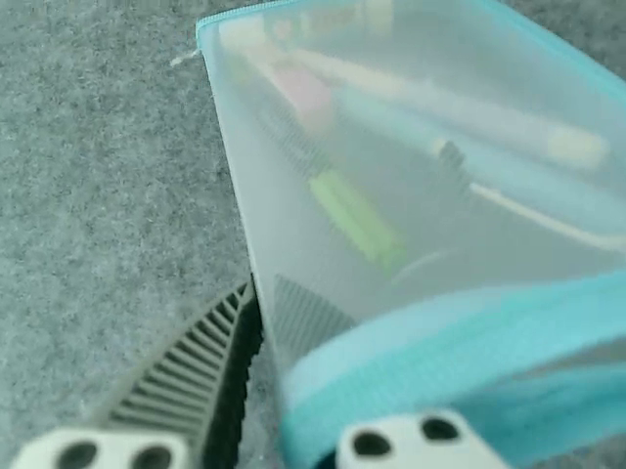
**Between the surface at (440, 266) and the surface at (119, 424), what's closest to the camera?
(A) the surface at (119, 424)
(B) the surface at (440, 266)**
(A)

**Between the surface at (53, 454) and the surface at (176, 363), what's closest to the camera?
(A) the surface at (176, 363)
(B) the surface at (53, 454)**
(B)

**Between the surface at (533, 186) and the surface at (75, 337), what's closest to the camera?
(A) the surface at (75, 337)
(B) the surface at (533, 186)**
(B)

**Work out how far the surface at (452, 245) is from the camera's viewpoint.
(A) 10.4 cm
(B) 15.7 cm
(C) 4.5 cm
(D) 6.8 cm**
(B)

